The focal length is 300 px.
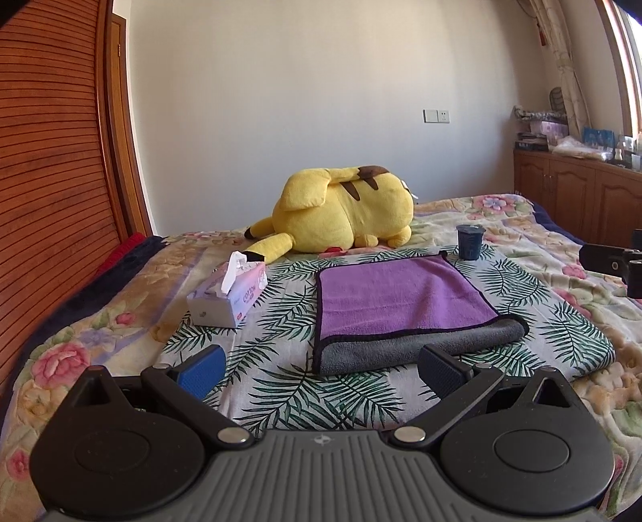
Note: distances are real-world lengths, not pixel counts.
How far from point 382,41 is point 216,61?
3.189ft

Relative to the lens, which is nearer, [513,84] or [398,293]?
[398,293]

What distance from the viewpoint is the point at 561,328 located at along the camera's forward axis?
0.331m

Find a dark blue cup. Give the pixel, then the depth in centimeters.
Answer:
(470,241), 56.6 centimeters

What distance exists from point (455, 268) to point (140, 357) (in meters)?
0.591

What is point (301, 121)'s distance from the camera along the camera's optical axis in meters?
1.511

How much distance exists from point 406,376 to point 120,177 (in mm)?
942

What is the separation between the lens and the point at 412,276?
534 mm

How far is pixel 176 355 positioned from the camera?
0.385 metres

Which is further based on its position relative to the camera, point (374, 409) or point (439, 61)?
point (439, 61)

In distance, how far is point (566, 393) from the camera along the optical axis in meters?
0.065

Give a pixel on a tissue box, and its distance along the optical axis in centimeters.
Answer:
(229, 297), 42.7 centimeters

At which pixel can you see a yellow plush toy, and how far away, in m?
(341,215), 0.735 m

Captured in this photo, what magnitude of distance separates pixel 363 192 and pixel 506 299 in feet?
1.480

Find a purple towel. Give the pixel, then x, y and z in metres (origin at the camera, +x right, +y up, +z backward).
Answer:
(397, 295), at (0.119, -0.028, -0.473)

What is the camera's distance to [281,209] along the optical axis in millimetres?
703

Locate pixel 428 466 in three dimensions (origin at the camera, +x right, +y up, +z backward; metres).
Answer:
(0.021, -0.038, -0.049)

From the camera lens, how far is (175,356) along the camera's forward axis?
38.3cm

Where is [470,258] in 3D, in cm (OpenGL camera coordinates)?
(31.0, 4.2, -58.2)

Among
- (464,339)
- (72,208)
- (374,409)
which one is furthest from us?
(72,208)

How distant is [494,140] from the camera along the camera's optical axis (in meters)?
1.531
